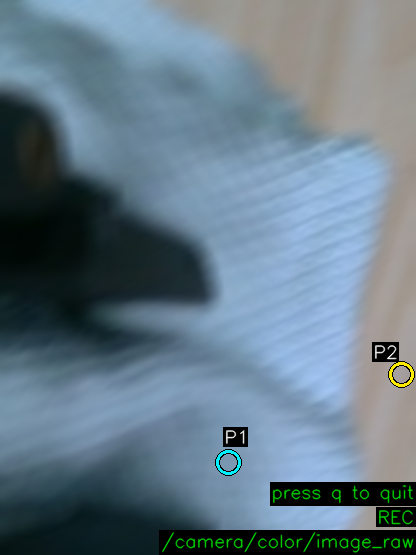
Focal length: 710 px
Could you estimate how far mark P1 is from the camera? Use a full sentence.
The z-distance from the camera to mark P1 is 8.9 cm.

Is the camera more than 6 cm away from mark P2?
yes

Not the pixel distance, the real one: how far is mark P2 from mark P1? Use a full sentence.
Going straight from mark P2 to mark P1 covers 6.9 cm.

